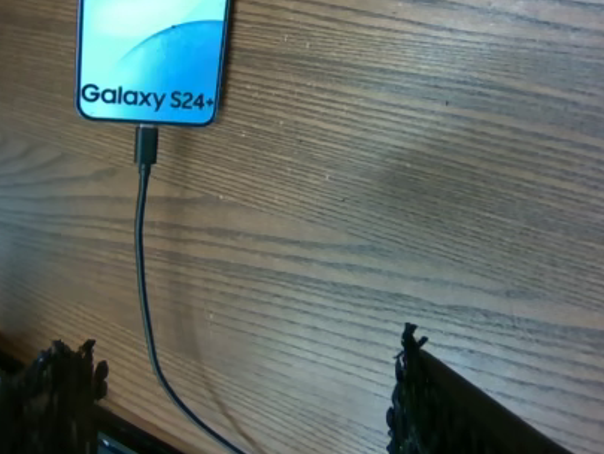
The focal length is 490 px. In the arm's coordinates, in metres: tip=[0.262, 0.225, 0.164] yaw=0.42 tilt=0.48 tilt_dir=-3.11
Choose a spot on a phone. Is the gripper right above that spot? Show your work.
Phone: pixel (154, 0)
Where the gripper would land: (397, 188)
Offset right in the picture ~ -0.133 m
Offset up in the picture ~ 0.094 m
Picture right, in the arm's axes = (cos(yaw), sin(yaw)) = (cos(0.42), sin(0.42)) = (0.913, 0.408)
Picture up, in the arm's axes = (-sin(yaw), cos(yaw)) = (-0.408, 0.913)
Move = offset right * picture right + offset up * picture up = -0.133 * (0.913, 0.408) + 0.094 * (-0.408, 0.913) = (-0.160, 0.032) m
New position = tip + move = (0.262, 0.225) + (-0.160, 0.032) = (0.102, 0.257) m
Distance to move = sqrt((-0.160)**2 + 0.032**2) = 0.163 m
Lined up (within 0.02 m)? 0.163 >= 0.02, so no
